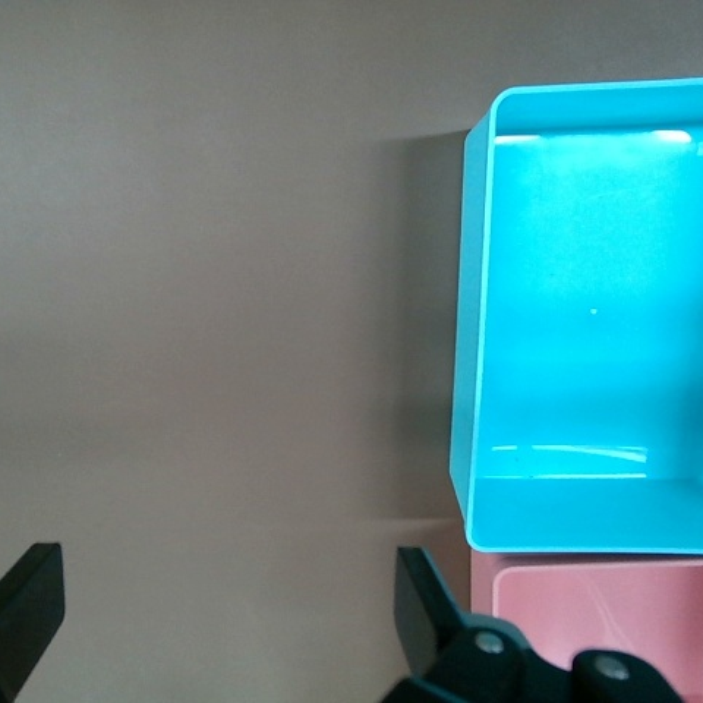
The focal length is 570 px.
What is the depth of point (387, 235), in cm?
46.0
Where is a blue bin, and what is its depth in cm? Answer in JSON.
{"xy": [598, 516], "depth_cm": 44.4}
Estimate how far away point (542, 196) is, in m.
0.447
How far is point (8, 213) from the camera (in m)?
0.474
